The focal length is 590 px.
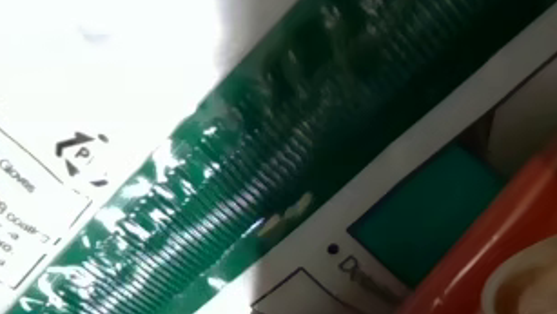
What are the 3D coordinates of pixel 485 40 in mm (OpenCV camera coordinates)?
(24, -13, 65)

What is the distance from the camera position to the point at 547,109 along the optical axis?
66mm

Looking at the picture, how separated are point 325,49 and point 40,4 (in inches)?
1.39

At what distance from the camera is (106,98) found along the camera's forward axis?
0.080 m

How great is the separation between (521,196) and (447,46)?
0.019 metres

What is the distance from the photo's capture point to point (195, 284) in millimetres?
87

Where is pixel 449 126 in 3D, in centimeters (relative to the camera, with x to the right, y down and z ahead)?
(2.1, -0.4, 7.0)

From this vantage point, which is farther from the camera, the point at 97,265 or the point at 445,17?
the point at 97,265

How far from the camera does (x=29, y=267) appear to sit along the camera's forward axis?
0.305 ft

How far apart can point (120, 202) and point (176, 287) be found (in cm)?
1.5

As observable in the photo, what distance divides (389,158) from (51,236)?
2.00 inches

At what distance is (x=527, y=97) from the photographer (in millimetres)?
66

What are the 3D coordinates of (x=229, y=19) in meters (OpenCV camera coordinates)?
(-0.006, -0.016, 0.072)

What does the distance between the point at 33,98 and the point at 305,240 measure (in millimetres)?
40

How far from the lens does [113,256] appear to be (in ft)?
0.292

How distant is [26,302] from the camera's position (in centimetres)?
9.6

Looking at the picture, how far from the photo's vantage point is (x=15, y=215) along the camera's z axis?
0.090m

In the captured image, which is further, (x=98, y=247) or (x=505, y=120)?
(x=98, y=247)

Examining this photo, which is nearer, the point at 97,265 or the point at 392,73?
the point at 392,73

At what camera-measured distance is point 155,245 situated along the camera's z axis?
0.284ft
